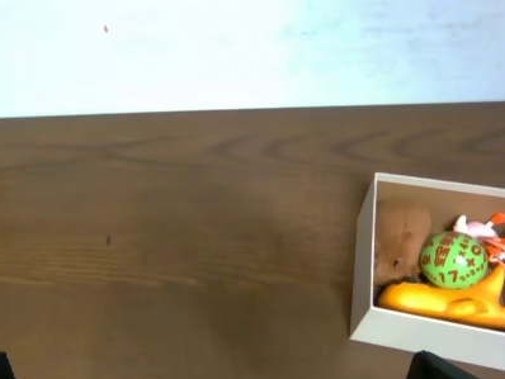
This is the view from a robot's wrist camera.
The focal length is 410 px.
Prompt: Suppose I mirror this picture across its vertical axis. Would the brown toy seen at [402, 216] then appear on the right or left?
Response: left

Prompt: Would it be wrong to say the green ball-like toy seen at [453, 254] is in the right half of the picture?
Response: no

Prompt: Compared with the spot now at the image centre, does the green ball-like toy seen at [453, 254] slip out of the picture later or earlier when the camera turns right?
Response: later

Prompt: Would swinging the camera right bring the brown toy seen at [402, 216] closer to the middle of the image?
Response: yes

